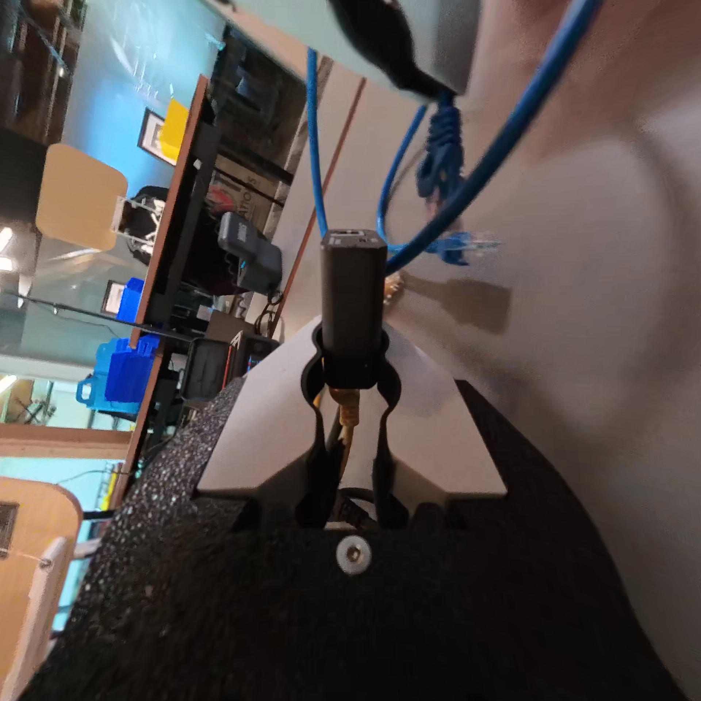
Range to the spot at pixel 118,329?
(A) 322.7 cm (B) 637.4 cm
A
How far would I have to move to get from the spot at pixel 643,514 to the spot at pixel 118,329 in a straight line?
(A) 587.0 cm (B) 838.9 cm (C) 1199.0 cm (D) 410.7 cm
D
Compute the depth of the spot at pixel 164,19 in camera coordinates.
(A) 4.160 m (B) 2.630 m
B
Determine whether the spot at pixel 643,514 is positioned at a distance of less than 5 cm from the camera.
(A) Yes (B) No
B
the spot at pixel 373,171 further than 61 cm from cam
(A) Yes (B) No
B
